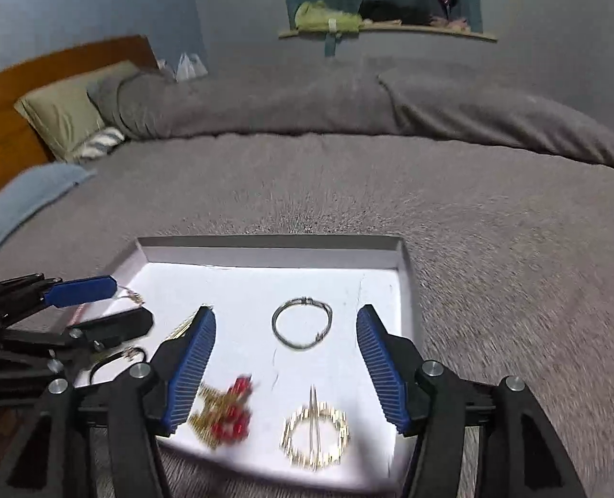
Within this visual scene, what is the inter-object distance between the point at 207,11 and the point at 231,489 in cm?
267.3

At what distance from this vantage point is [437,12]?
172.3cm

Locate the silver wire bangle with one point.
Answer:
(301, 323)

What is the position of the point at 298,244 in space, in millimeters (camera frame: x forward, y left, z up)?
(263, 7, 4)

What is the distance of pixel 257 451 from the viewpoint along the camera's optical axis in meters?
0.142

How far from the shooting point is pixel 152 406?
6.3 cm

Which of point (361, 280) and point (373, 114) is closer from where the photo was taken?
point (361, 280)

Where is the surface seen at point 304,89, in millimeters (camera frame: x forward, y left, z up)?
(666, -1, 401)

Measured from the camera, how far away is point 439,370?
78 millimetres

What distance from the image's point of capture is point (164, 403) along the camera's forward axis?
6.5 centimetres

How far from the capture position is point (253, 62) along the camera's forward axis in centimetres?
194.3

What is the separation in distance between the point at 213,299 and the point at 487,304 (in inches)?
9.35

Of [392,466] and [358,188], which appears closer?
[392,466]

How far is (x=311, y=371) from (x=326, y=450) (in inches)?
2.29

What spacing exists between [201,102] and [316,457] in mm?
907

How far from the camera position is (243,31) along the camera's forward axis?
1.785 meters

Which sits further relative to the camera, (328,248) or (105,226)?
(105,226)

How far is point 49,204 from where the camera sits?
555mm
